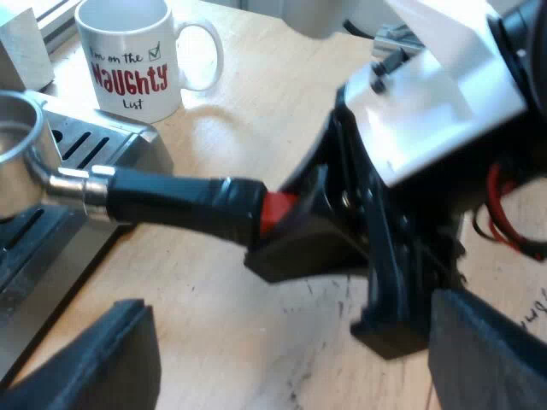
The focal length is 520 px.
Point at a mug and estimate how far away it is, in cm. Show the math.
Pixel: (132, 60)
Edges: (88, 61), (223, 61)
Span in the image = 223 − 88 = 135 px
Real span ≈ 12.0 cm
Depth = focal length × real span ÷ span in the image = 520 × 12.0 ÷ 135 = 46.2 cm
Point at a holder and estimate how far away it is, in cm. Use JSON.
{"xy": [171, 201], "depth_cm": 23.1}
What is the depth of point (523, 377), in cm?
8.0
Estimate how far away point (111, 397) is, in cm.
9.2
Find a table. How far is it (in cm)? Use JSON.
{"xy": [256, 111], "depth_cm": 51.4}
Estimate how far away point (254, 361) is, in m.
0.34
